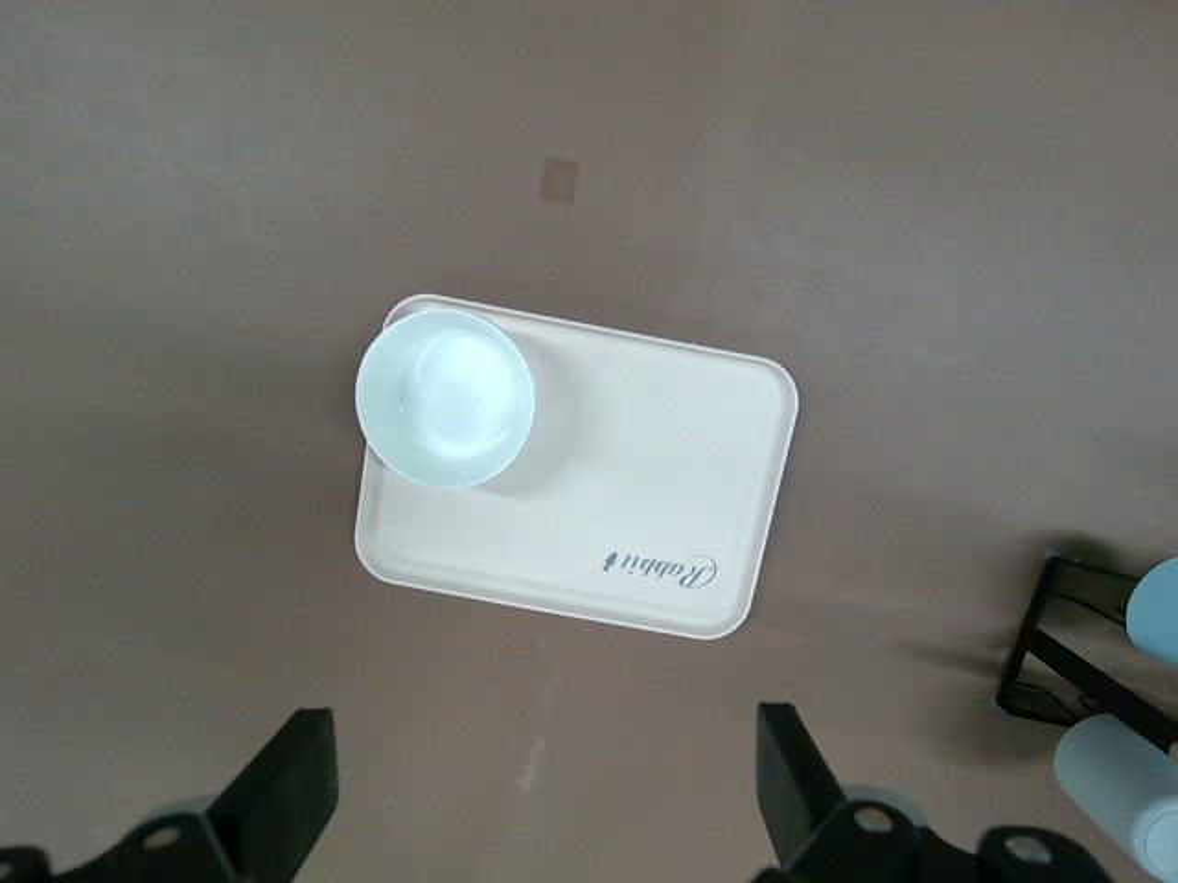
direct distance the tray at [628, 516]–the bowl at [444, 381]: 16.9 centimetres
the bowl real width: 11.7 centimetres
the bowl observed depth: 51.1 centimetres
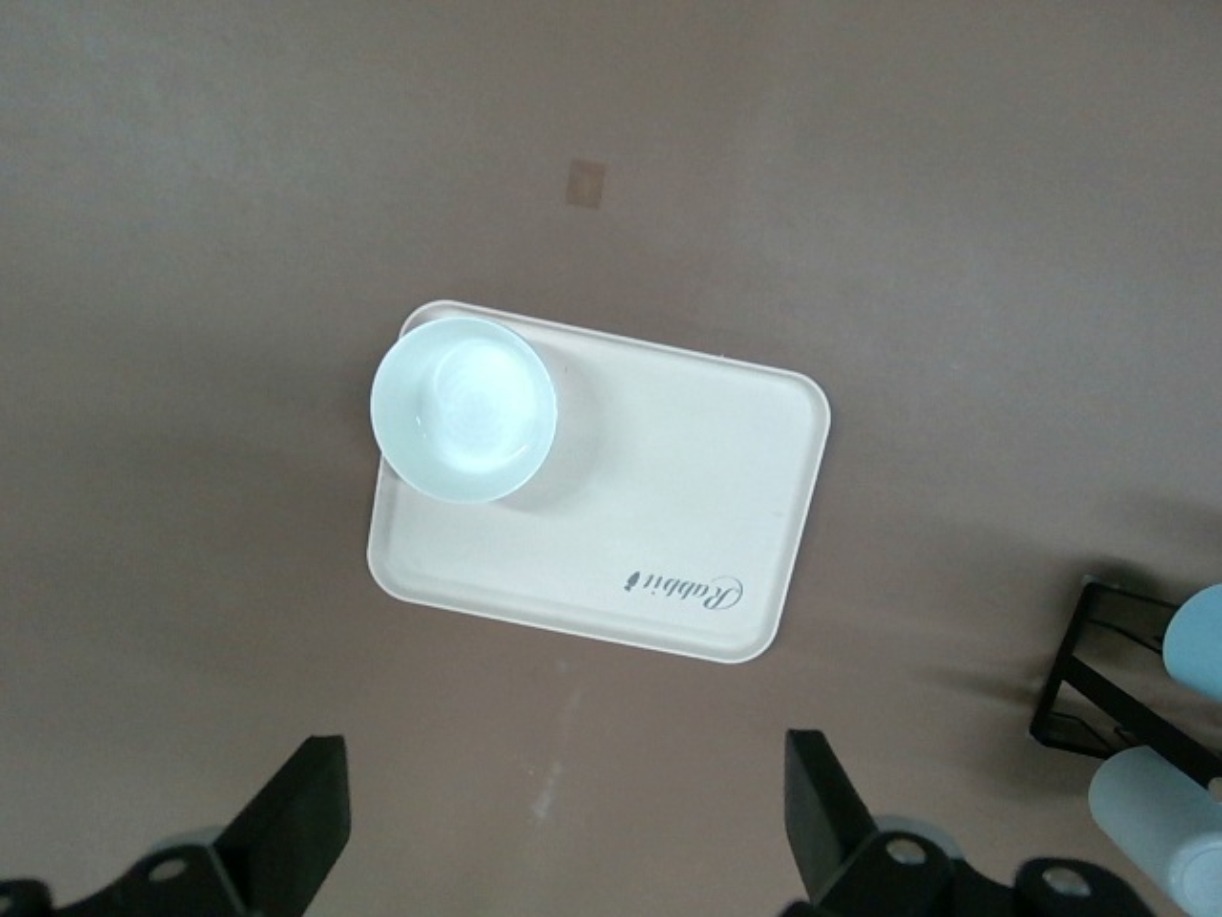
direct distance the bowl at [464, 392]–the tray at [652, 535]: 16.9 centimetres
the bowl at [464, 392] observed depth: 51.0 centimetres
